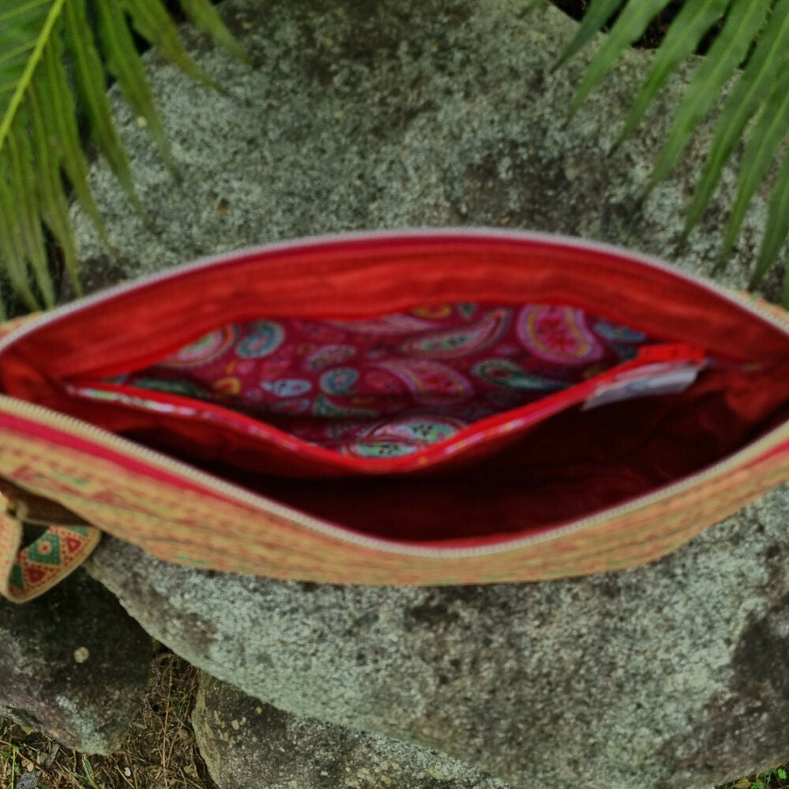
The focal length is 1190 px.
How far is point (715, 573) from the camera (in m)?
0.419
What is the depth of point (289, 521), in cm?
32.0
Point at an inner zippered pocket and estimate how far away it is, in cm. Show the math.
Location: (391, 383)
Opposite edges: (69, 392), (704, 359)
Apparent size = sqrt((704 - 69)^2 + (392 - 359)^2) = 636 px
Real size ≈ 19.0 cm
Depth = focal length * real size / apparent size = 1190 * 19.0 / 636 = 35.6 cm
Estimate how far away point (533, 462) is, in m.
0.396
